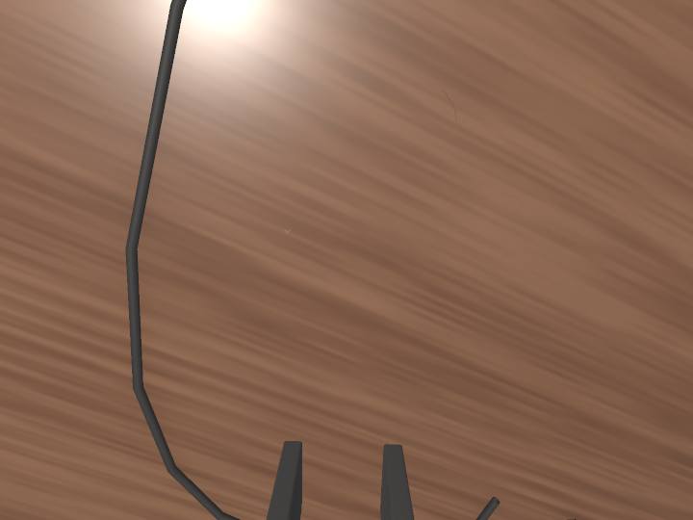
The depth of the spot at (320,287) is 191 millimeters.
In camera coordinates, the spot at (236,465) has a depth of 220 millimeters.
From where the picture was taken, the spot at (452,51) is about 163 millimeters away.
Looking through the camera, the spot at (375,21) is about 159 millimeters away.
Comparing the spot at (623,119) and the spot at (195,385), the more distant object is the spot at (195,385).
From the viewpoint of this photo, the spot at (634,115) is 174 millimeters away.
